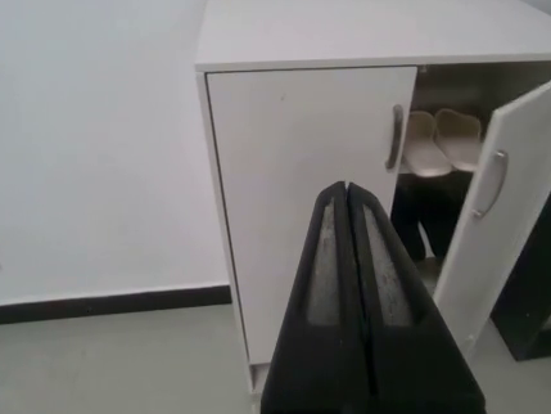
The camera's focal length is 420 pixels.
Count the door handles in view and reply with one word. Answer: Two
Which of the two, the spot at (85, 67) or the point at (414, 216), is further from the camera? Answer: The point at (414, 216).
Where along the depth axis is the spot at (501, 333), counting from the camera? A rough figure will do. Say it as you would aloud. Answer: Nine hundred eighty-seven millimetres.
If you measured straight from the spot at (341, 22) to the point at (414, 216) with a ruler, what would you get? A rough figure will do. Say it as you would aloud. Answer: Four hundred forty-one millimetres.
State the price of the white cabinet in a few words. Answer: Can't tell from the photo.
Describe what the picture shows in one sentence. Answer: A black gripper points toward a white cabinet standing by a pale wall, with its right door open to reveal light-colored footwear on a shelf.
